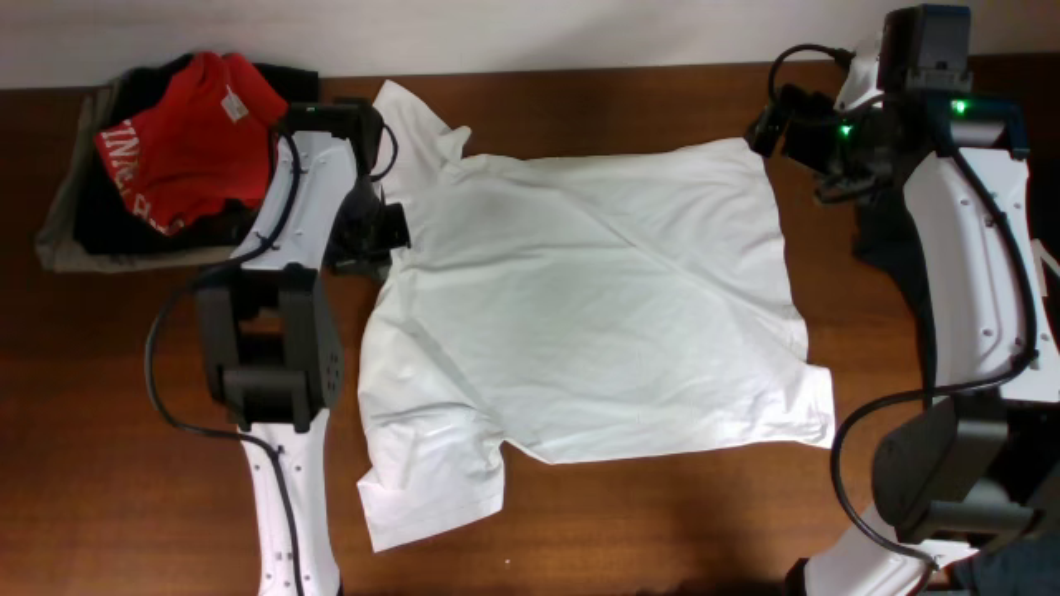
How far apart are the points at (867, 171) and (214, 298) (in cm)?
55.4
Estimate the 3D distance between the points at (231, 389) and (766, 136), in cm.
52.5
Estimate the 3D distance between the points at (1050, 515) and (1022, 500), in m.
0.022
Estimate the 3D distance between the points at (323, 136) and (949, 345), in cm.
53.2
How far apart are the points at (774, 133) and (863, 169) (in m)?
0.092
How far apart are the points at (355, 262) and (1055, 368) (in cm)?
65.8
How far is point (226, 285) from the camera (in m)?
0.564
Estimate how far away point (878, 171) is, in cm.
64.7
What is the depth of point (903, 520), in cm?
48.9
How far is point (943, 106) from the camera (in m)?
0.533
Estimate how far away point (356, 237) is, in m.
0.832
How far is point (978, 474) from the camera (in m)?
0.454
